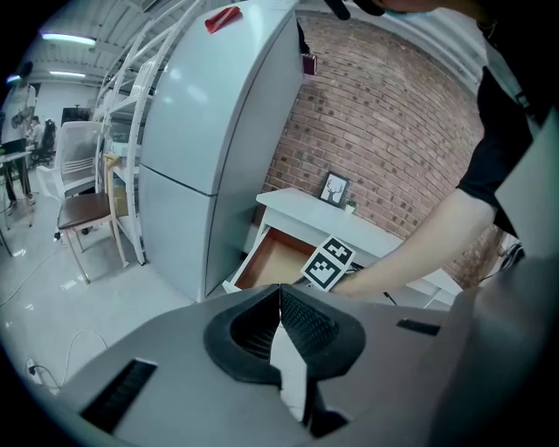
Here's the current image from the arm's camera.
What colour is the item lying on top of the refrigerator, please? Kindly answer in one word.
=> Red
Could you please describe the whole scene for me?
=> A fisheye view shows an indoor space with a tall refrigerator, a brick-patterned wall and a white piece of furniture with an open drawer. A person's arm reaches in from the right, near a black-and-white patterned marker. On the left, there are chairs and a white rack on a shiny floor.
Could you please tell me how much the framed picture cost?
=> Sorry, the photo can't show that.
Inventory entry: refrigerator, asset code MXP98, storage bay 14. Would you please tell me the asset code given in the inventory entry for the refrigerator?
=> The refrigerator's asset code is MXP98.
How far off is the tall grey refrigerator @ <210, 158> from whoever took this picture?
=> around 35.0 cm
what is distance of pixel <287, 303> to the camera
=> around 8.8 cm
